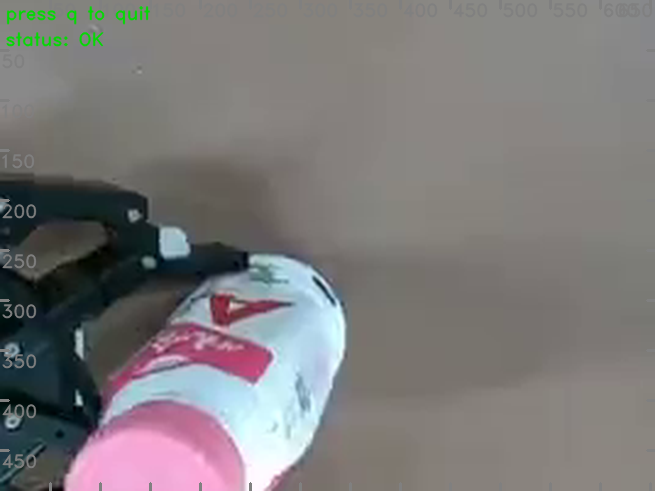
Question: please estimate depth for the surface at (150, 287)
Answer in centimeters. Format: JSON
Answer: {"answer_cm": 34.9}

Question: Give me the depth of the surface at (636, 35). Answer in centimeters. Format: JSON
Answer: {"answer_cm": 37.9}

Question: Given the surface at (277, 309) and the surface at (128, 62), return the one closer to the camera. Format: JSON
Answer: {"answer": "surface at (277, 309)"}

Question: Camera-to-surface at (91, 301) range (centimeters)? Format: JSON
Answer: {"answer_cm": 32.5}

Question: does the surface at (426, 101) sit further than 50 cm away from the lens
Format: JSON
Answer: {"answer": false}

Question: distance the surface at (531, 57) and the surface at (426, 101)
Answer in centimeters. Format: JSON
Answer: {"answer_cm": 4.6}

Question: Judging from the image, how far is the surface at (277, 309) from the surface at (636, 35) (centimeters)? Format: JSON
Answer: {"answer_cm": 19.0}

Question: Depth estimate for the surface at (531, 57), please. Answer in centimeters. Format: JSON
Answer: {"answer_cm": 38.4}

